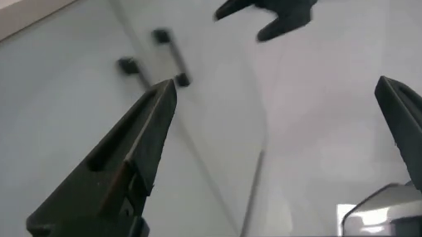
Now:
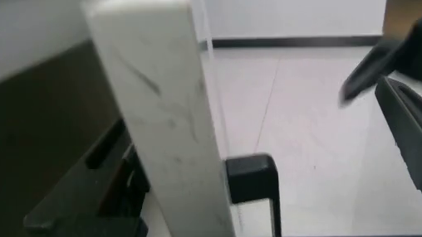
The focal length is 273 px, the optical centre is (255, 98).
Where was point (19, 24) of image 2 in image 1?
out of view
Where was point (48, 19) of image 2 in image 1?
out of view
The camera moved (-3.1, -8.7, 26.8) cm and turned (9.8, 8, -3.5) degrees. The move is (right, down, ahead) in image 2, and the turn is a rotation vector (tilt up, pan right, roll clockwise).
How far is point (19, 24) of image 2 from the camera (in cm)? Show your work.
Same point in image 1: out of view, so can't triangulate
Estimated depth ≈ 18.0 cm
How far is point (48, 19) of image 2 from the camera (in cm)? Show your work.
Same point in image 1: out of view, so can't triangulate
Estimated depth ≈ 20.2 cm
